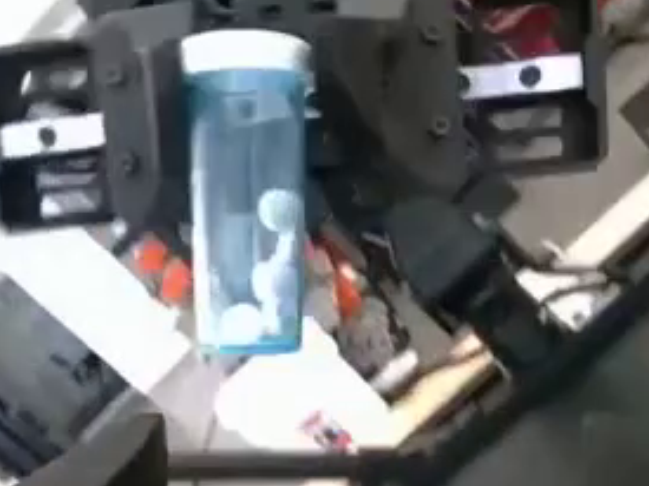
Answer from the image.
How long is the held bottle at pixel (251, 201) in reality?
Answer: 6.4 cm.
How wide should I open the fingers to get around the held bottle at pixel (251, 201)?
Answer: 2.3 cm.
